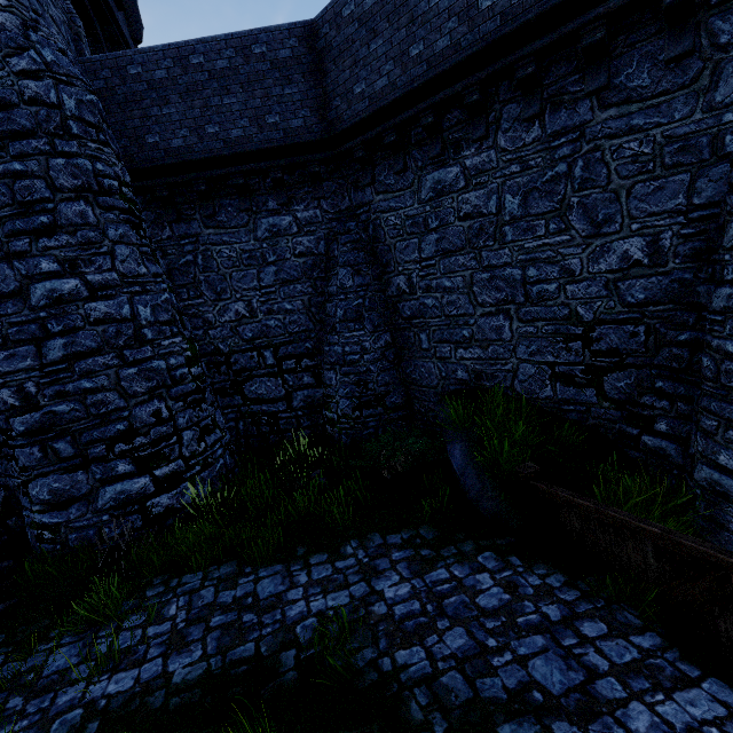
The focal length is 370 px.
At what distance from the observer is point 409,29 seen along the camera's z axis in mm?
7215

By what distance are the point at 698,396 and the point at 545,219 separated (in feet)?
12.8

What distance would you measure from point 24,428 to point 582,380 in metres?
10.9

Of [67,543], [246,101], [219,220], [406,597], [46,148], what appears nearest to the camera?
[406,597]

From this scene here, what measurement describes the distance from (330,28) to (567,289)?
7954 mm

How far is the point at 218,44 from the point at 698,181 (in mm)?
10335

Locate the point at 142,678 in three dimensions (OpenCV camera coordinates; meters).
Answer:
(-2.77, 3.86, 4.54)

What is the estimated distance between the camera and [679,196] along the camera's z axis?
5.63m

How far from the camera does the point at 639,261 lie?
6168mm

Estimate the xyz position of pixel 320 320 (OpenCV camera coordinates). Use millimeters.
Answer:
(-1358, -1358, 10727)

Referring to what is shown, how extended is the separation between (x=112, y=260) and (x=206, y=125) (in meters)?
4.32

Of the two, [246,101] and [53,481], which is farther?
[246,101]

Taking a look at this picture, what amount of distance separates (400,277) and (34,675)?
9502 millimetres

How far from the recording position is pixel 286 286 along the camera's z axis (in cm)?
1049

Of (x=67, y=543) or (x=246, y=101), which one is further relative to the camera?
(x=246, y=101)

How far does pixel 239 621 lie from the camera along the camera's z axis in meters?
5.14

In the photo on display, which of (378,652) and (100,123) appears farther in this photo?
(100,123)

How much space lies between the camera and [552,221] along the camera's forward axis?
6875 millimetres

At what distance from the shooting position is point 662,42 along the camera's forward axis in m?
5.32

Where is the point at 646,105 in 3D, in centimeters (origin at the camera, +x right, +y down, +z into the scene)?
(429, -399, 561)

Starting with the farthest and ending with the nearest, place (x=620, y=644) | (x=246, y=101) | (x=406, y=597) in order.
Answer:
(x=246, y=101) > (x=406, y=597) > (x=620, y=644)

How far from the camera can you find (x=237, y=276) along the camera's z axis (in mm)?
10391

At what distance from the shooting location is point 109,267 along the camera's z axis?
7.37 metres
